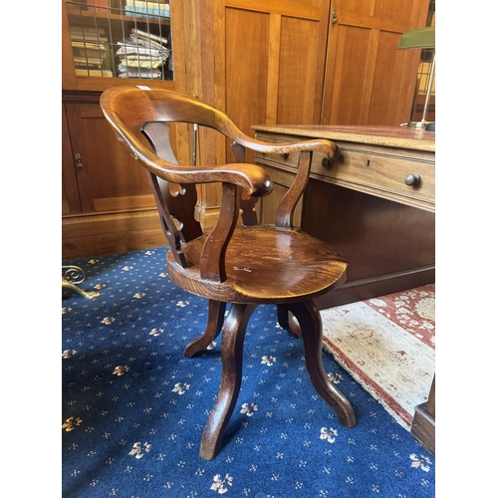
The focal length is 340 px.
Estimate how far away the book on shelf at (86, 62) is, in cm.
180.3
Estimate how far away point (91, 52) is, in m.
1.80
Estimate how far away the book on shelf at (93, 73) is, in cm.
182.5
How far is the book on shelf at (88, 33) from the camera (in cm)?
177.9
